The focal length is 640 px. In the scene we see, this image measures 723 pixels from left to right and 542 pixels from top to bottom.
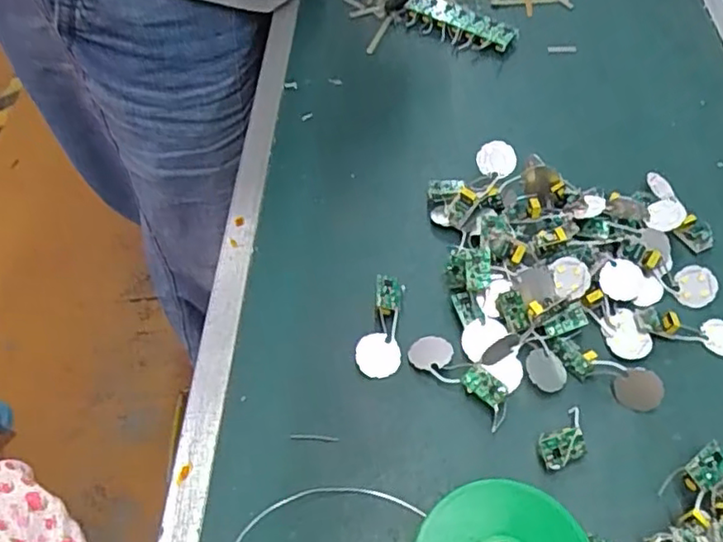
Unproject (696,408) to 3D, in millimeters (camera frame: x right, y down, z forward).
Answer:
(185, 76, 345)

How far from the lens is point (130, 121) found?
1.862ft

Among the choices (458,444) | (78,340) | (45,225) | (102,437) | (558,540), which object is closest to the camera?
(558,540)

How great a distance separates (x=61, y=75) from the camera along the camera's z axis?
0.562m

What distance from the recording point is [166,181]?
62.7cm

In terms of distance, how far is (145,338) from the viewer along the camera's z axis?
124.1 cm

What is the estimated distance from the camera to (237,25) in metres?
0.559

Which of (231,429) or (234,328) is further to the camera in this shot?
(234,328)

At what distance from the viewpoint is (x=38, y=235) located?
1.526 metres

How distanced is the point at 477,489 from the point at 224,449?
0.145 m

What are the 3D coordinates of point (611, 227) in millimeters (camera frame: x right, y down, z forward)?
(161, -28, 404)

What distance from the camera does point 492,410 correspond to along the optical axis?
33.9 centimetres

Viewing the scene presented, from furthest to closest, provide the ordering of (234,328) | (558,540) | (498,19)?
(498,19) → (234,328) → (558,540)

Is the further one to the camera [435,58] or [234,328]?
[435,58]

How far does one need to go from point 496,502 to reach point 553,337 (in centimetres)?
13.7

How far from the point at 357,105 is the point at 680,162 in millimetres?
250

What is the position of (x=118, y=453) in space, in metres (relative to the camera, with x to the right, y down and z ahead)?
(-0.412, 0.310, 1.112)

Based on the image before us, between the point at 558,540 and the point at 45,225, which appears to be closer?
the point at 558,540

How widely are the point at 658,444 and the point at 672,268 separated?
0.385 feet

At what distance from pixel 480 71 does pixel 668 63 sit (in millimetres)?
159

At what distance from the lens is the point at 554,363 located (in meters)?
0.356

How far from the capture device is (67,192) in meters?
1.533

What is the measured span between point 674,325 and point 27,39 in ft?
1.766
